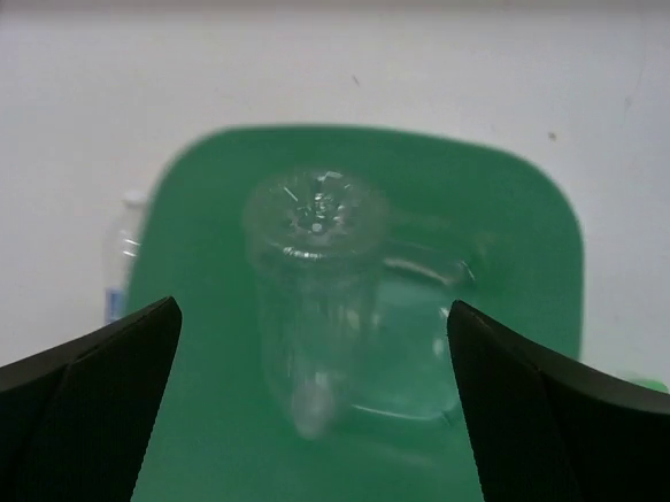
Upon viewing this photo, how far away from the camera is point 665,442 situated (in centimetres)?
5.3

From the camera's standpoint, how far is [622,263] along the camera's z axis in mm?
403

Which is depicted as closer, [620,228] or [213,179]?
[213,179]

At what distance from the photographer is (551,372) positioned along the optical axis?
8.7 centimetres

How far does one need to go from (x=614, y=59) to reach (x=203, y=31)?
16.81 inches

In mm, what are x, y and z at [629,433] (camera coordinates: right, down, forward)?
(39, 24, 59)

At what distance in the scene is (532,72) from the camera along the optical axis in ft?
1.430

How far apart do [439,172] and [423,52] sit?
0.290 meters

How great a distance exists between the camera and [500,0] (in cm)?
44.8

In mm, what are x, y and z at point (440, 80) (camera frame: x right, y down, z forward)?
(106, -170, 453)

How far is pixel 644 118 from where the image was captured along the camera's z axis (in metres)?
0.412

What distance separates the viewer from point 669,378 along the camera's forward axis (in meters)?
0.387

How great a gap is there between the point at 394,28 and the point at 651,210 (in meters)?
0.302

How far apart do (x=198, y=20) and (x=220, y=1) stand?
32mm

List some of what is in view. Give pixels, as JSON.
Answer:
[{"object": "plain clear bottle", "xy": [313, 282]}]

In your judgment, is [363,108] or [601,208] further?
[363,108]

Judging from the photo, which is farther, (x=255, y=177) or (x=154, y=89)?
(x=154, y=89)

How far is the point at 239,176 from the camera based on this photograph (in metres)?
0.253
